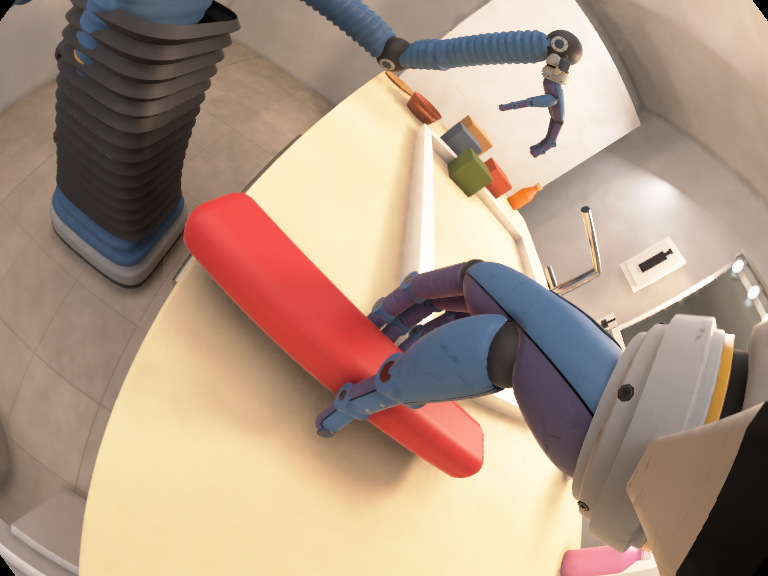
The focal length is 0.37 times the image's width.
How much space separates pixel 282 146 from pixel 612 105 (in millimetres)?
2564

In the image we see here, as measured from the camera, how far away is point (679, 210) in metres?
1.166

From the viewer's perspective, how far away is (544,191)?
2.451m

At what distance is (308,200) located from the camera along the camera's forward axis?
0.269 meters

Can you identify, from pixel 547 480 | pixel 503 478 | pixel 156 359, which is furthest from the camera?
pixel 547 480

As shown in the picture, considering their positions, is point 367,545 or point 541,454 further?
point 541,454

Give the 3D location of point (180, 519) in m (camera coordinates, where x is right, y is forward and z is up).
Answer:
(-0.112, 0.087, -0.127)

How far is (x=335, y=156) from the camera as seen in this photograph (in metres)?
0.338

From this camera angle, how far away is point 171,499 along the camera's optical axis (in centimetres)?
9.1

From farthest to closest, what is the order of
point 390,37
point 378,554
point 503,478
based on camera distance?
point 390,37
point 503,478
point 378,554

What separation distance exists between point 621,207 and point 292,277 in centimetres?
253.7

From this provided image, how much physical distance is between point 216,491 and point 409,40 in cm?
292.7

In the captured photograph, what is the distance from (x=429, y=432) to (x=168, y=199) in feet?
3.194

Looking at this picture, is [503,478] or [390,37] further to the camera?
[390,37]

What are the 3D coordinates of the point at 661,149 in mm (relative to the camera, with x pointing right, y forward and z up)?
(2444, 1389, 1220)

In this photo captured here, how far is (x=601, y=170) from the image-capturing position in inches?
75.87

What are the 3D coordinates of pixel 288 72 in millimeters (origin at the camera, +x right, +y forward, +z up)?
(-960, 2141, 2167)

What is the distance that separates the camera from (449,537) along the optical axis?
195mm

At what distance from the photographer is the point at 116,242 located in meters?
0.580

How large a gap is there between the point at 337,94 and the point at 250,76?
905mm

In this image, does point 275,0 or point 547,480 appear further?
point 275,0

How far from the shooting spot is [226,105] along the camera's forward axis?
1.428 metres

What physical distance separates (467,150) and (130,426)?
0.769 m
